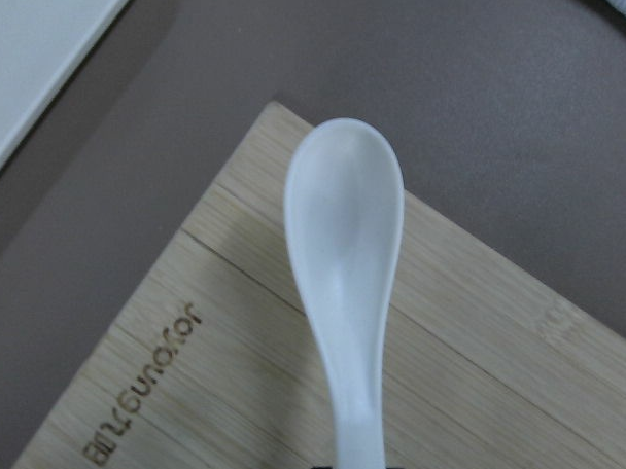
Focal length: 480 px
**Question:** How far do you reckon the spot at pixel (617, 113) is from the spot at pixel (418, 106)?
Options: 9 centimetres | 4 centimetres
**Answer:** 9 centimetres

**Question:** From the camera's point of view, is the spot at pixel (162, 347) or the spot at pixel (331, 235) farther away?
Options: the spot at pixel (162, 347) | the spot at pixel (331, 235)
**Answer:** the spot at pixel (162, 347)

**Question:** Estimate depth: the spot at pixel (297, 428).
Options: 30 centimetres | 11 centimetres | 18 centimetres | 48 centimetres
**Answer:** 18 centimetres

